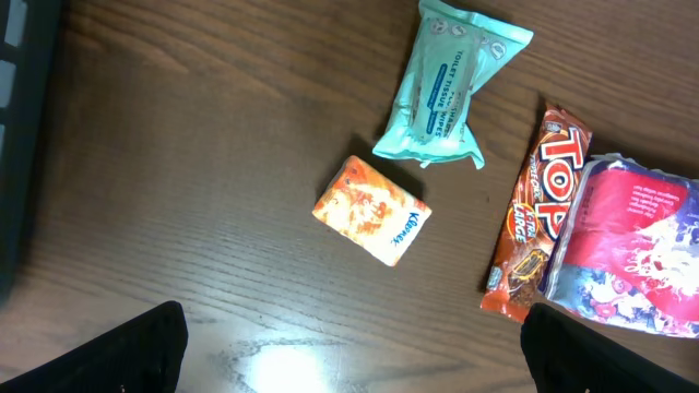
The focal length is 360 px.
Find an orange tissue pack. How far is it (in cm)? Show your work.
Position in the image: (371, 211)
Endpoints: (330, 183), (413, 240)
Apparent span = √((413 - 330)² + (240 - 183)²) = 101 px
Actual span ≈ 7.4 cm
Distance = focal length × actual span / apparent span = 360 × 7.4 / 101 = 26.4 cm
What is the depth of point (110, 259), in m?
0.268
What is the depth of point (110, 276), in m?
0.269
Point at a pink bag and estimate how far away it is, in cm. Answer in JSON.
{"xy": [634, 246], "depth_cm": 25.3}
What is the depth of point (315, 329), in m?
0.291
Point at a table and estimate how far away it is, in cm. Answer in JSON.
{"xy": [282, 367], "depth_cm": 29.1}
